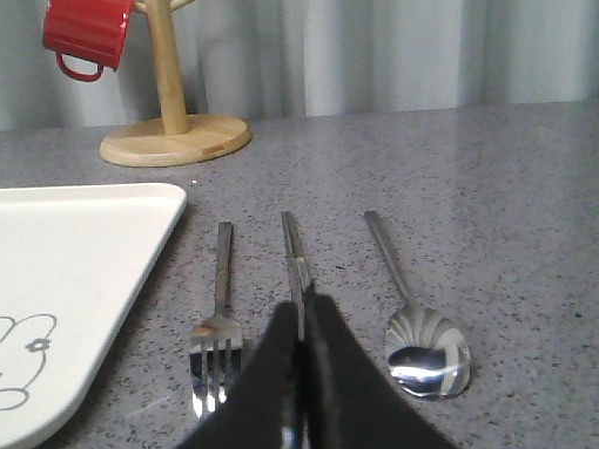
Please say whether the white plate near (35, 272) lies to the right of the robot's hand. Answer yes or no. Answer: No
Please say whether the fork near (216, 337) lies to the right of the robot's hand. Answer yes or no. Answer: No
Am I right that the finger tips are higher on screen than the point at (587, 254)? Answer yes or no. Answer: No
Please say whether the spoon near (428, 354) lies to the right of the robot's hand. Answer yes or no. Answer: Yes
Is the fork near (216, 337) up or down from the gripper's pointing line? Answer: Down
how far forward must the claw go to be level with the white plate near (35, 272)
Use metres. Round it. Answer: Roughly 0.21 metres
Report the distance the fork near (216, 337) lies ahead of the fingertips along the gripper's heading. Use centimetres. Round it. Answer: Roughly 12 centimetres
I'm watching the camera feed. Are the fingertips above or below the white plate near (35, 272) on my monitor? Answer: Below
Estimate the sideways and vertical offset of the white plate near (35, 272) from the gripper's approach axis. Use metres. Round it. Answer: 0.16 metres to the left and 0.10 metres down
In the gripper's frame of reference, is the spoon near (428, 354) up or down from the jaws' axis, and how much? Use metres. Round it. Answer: 0.09 metres down
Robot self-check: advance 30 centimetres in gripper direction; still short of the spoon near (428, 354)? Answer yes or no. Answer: No
